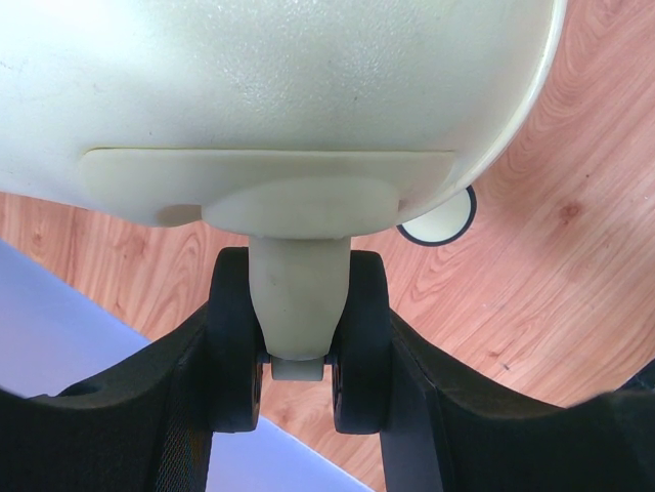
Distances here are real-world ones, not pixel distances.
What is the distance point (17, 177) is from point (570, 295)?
1.166 ft

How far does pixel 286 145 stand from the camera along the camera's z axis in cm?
6.9

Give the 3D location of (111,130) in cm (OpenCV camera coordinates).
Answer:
(-3.3, -1.8, 6.7)

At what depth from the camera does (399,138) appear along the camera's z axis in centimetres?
7.1

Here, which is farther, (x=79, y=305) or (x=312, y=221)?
(x=79, y=305)

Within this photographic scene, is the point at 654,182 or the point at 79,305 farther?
the point at 79,305

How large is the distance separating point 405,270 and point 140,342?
0.348 meters

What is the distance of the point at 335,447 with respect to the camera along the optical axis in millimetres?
464

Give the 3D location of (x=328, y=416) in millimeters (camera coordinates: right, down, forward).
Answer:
(0, 175, 452)

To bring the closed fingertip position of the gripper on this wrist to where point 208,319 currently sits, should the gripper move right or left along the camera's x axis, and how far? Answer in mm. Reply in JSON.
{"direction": "left", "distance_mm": 22}

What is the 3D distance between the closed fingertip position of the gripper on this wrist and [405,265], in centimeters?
23.0

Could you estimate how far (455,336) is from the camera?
0.377m

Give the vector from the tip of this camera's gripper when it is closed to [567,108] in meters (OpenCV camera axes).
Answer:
(0.164, -0.110, 0.145)

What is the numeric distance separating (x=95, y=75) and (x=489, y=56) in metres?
0.057

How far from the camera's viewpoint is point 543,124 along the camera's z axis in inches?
11.88

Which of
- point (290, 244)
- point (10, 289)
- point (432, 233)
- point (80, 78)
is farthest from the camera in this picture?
point (10, 289)

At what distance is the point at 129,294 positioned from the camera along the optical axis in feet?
1.575

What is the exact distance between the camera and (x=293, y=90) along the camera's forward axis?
2.50 inches

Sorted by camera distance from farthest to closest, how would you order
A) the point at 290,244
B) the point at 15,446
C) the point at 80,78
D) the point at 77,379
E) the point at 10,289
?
the point at 10,289 → the point at 77,379 → the point at 290,244 → the point at 80,78 → the point at 15,446

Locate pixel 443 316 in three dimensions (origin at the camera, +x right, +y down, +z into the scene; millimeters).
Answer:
(97, 59, 374)

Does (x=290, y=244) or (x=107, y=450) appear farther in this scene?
(x=290, y=244)

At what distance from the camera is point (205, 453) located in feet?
0.352

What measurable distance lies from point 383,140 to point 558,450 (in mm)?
48

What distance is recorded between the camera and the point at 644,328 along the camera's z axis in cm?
32.8

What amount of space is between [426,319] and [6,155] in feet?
1.134

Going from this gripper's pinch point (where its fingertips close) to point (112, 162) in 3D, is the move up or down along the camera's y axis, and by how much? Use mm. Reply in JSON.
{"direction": "up", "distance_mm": 34}

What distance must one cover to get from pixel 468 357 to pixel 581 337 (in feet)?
0.286
